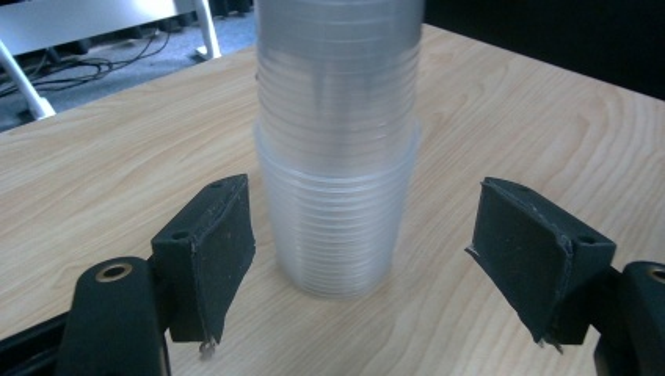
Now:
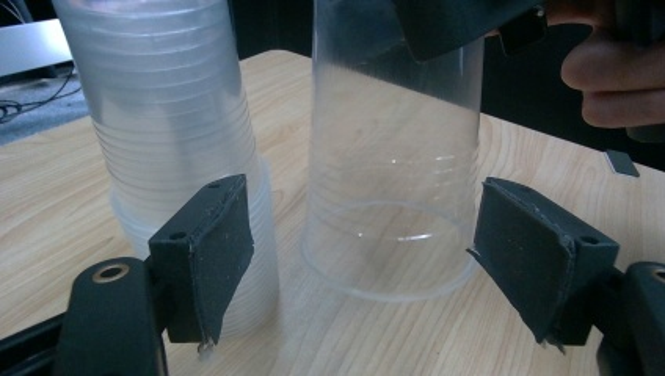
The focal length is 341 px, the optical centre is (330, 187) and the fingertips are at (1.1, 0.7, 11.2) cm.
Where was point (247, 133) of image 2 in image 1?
[408, 87]
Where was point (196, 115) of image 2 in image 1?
[364, 60]
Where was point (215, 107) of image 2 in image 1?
[387, 56]
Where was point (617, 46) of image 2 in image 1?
out of view
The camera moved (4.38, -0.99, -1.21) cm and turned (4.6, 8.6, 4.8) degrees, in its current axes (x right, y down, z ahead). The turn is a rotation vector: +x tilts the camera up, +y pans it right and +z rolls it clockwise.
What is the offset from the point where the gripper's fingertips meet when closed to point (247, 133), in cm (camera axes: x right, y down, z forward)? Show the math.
Same point in image 1: (408, 87)
Lens distortion: small
Corrected for the turn = (408, 87) rotated by (-4.6, -8.6, -4.8) degrees = (347, 114)
Parallax in x = 347 − 247 = 100 px
Pixels from centre = 347 − 330 = 17 px
Depth = (focal length × move right − pixels from centre × move ahead) / parallax = (341 × 4.38 − 17 × (-1.21)) / 100 = (1493.58 − (-20.57)) / 100 = 1514.15 / 100 = 15.1 cm
Right of the camera = (x − centre x) × depth / focal length = (247 − 330) × 15.1 / 341 = -3.7 cm
Down from the camera = (y − centre y) × depth / focal length = (133 − 187) × 15.1 / 341 = -2.4 cm
Offset = (right, down, depth) − fingertips = (-3.7, -2.4, 15.1) − (1.1, 0.7, 11.2) = (-4.8, -3.1, 3.9) cm
Between the fingers? no
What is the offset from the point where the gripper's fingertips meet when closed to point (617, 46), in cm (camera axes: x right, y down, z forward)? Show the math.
Same point in image 1: out of view, so can't triangulate
Depth by eye ≈ 13.7 cm
Right of the camera ≈ 11.6 cm
Down from the camera ≈ -5.8 cm
Offset = (right, down, depth) − fingertips = (11.6, -5.8, 13.7) − (1.1, 0.7, 11.2) = (10.5, -6.5, 2.5) cm
Between the fingers? no
